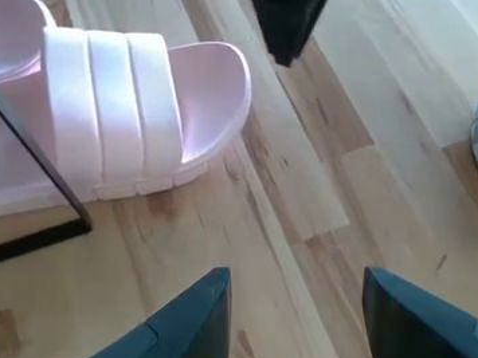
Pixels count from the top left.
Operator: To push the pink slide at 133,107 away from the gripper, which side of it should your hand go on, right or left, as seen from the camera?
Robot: Right.
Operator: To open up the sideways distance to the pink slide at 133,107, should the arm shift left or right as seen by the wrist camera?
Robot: Right.
